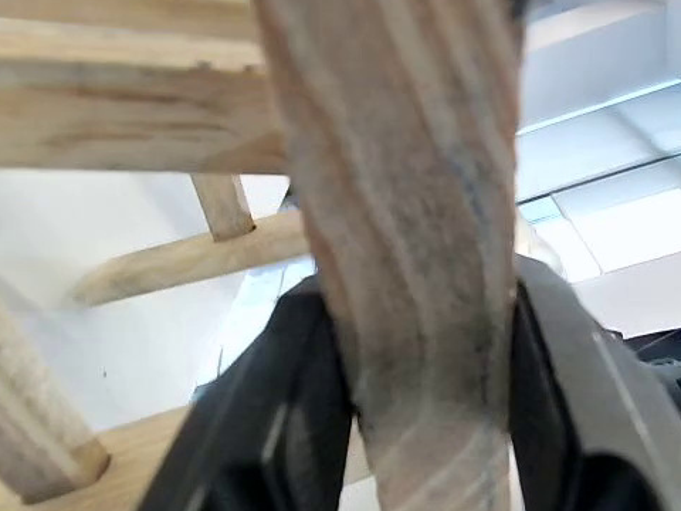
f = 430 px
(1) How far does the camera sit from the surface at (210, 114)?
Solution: About 7.8 centimetres.
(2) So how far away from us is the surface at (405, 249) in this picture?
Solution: Somewhere near 6.4 centimetres.
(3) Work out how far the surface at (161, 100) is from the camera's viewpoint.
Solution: Close to 7.7 centimetres.
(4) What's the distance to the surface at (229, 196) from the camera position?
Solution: 20.7 centimetres, roughly.
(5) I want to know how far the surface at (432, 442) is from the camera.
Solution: Somewhere near 7.9 centimetres.
